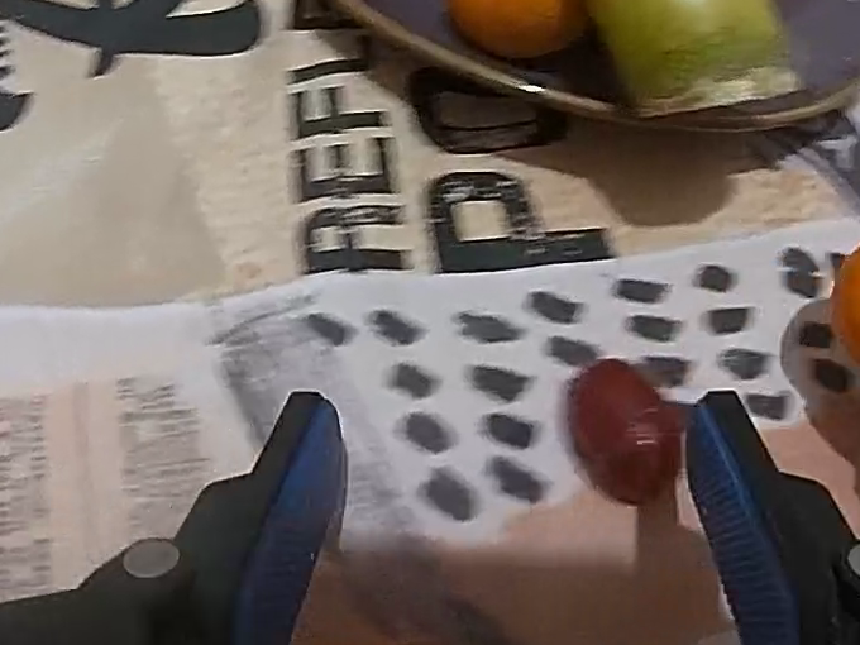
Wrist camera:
Which way must the small dark red fruit seen at (625, 431) move to be centred horizontally in the photo, right or left? -> left
Hey, quick question: would the small dark red fruit seen at (625, 431) be narrow enough for the gripper if the fingers open to 0.9 centimetres? -> no
